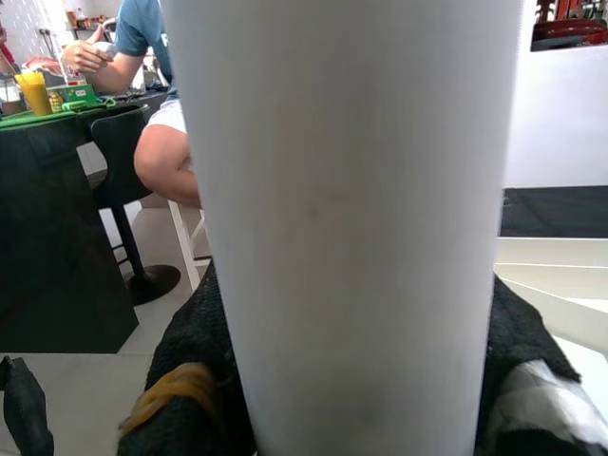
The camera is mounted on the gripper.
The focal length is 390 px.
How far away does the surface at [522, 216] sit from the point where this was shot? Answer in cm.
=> 49.4 cm.
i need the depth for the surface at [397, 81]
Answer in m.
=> 0.044 m.
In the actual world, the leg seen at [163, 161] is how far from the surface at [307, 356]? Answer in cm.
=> 88.9 cm.
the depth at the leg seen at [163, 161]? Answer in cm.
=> 86.7 cm.
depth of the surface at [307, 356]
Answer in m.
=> 0.053 m.
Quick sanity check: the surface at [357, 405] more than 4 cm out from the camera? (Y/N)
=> Y.
